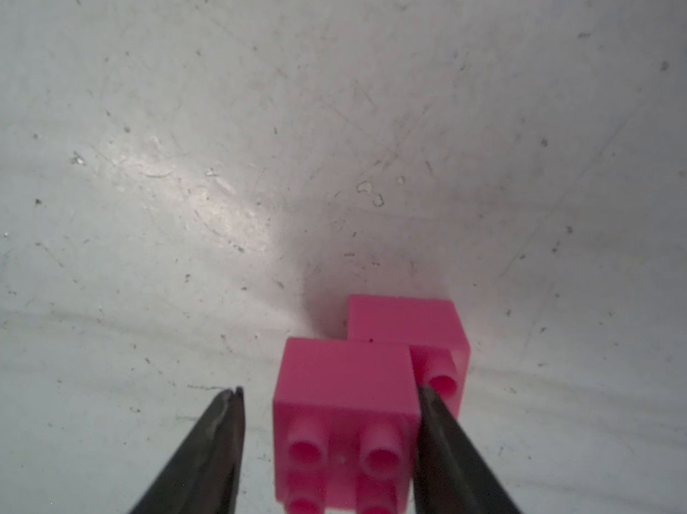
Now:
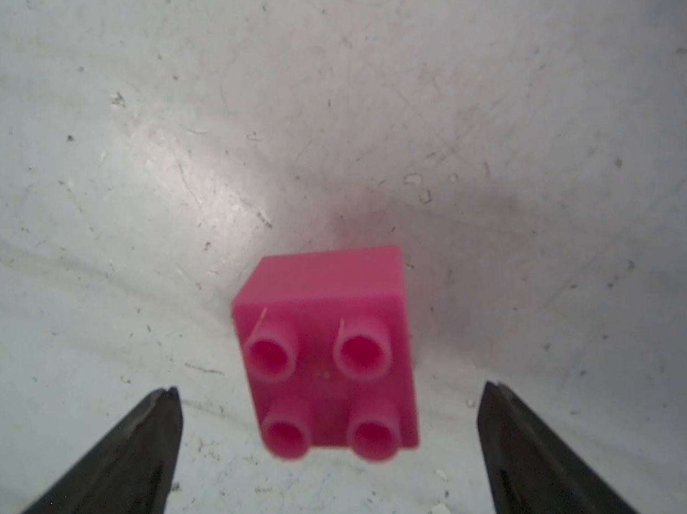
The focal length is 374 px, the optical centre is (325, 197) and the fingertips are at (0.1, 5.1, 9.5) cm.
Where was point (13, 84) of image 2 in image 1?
out of view
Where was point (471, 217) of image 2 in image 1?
[422, 212]
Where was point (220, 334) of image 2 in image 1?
[214, 353]
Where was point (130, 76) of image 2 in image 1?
[83, 136]
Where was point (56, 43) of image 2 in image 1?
[6, 115]
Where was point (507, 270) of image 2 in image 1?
[463, 253]
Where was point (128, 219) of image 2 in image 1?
[108, 266]
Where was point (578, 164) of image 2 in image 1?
[509, 150]
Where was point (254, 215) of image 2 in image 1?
[226, 243]
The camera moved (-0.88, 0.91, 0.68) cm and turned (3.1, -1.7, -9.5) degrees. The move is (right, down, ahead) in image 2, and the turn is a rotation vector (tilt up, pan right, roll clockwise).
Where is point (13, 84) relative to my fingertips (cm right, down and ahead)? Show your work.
In image 1: out of view, so can't triangulate
Depth by eye ~ 10.4 cm
Right of the camera = (x - centre x) * depth / focal length = (13 - 325) * 10.4 / 374 = -8.7 cm
Down from the camera = (y - centre y) * depth / focal length = (84 - 197) * 10.4 / 374 = -3.1 cm
Offset = (right, down, depth) - fingertips = (-8.7, -3.1, 10.4) - (0.1, 5.1, 9.5) = (-8.8, -8.2, 0.9) cm
Between the fingers? no
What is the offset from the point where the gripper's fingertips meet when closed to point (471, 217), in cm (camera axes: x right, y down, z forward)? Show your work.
In image 1: (422, 212)
Lens distortion: small
Corrected for the turn = (422, 212) rotated by (-3.1, 1.7, 9.5) degrees = (429, 249)
Parallax in x = 429 - 471 = -42 px
Pixels from centre = 429 - 325 = 104 px
Depth = (focal length * move right - pixels from centre * move ahead) / parallax = (374 * (-0.88) - 104 * 0.68) / (-42) = (-329.12 - 70.72) / (-42) = -399.84 / (-42) = 9.5 cm
Right of the camera = (x - centre x) * depth / focal length = (471 - 325) * 9.5 / 374 = 3.7 cm
Down from the camera = (y - centre y) * depth / focal length = (217 - 197) * 9.5 / 374 = 0.5 cm
Offset = (right, down, depth) - fingertips = (3.7, 0.5, 9.5) - (0.1, 5.1, 9.5) = (3.6, -4.6, 0.0) cm
Between the fingers? no
